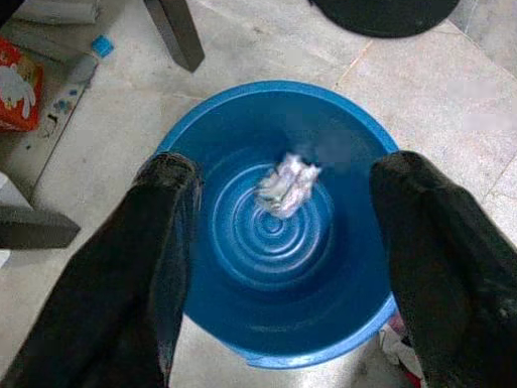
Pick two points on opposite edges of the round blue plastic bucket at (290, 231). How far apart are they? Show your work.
Actual size ≈ 26.7 cm
Edges: (264, 81), (314, 365)
Size in the image = sqrt((314 - 264)^2 + (365 - 81)^2) = 288 px
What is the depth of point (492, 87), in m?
0.677
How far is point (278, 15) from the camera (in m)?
0.715
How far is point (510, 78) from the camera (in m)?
0.680
